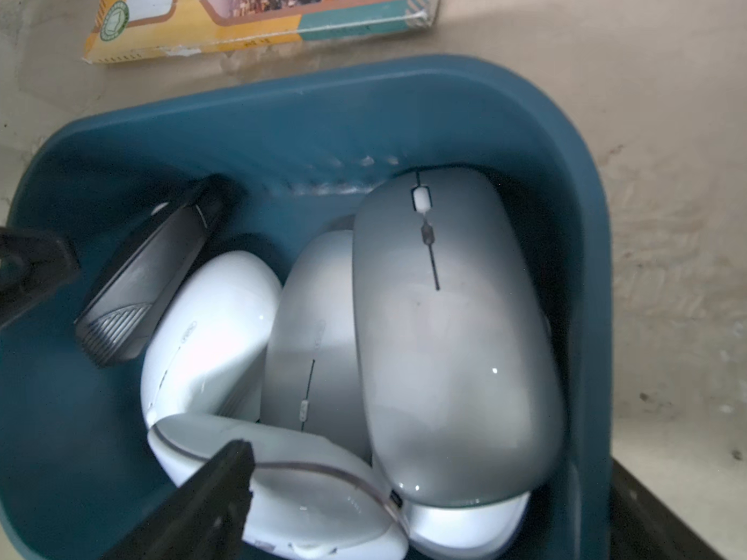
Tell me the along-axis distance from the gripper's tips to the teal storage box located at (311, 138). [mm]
84 mm
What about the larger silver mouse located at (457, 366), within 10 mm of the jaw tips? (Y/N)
N
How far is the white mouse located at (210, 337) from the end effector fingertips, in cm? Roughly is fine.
11 cm
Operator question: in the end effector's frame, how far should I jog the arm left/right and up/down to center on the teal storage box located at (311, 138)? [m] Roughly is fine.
0.04 m left, 0.06 m up
